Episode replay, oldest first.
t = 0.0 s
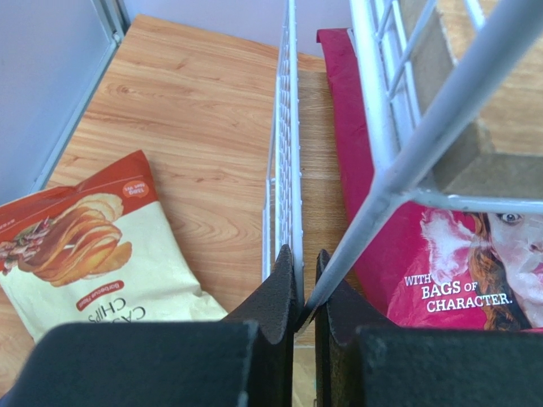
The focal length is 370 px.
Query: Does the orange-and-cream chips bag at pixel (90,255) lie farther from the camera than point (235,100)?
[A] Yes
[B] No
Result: [B] No
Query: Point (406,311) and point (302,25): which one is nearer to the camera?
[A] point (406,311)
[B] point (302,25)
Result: [A] point (406,311)
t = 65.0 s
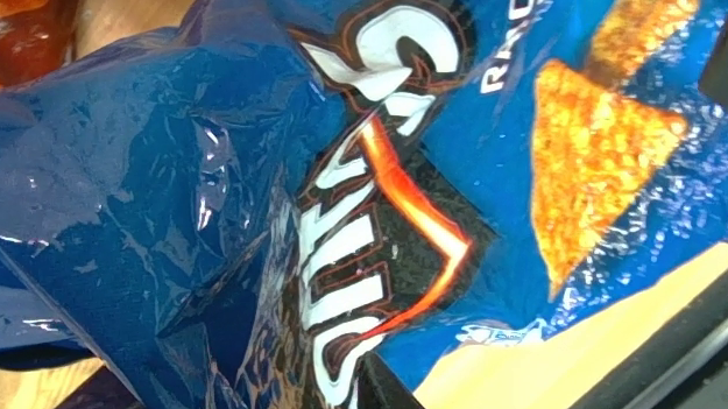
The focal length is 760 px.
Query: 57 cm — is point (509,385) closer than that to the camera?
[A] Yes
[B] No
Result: [A] Yes
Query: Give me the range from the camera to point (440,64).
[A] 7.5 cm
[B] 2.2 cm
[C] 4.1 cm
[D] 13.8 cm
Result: [D] 13.8 cm
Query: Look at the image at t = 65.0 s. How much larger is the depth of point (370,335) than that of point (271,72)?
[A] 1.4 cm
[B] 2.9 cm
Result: [B] 2.9 cm
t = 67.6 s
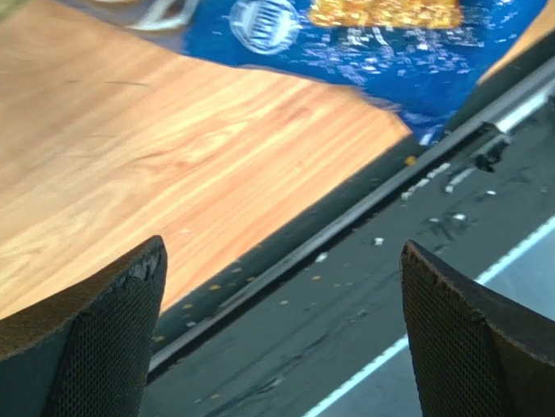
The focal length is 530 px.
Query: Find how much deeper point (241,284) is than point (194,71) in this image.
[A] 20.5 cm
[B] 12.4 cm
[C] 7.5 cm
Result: [C] 7.5 cm
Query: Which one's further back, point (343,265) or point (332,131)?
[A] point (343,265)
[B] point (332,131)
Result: [A] point (343,265)
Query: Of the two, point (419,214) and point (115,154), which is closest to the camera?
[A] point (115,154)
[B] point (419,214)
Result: [A] point (115,154)
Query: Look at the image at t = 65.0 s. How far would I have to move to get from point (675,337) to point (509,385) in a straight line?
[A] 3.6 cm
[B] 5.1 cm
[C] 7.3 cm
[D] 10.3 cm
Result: [C] 7.3 cm
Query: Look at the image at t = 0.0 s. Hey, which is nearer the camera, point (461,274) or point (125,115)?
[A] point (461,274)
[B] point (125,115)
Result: [A] point (461,274)
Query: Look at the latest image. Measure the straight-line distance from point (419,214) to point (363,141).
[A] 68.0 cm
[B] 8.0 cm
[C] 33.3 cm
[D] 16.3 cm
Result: [B] 8.0 cm
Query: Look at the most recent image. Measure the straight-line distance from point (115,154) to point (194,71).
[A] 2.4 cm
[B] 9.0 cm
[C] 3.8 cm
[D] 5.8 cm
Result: [D] 5.8 cm
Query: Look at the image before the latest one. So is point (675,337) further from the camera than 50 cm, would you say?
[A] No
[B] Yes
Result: [A] No
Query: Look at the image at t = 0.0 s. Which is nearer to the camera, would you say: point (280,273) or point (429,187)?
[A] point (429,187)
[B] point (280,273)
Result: [A] point (429,187)
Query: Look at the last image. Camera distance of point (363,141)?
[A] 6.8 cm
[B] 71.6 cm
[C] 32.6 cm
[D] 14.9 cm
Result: [C] 32.6 cm
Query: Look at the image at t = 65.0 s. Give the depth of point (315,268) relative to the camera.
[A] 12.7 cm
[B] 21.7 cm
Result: [A] 12.7 cm
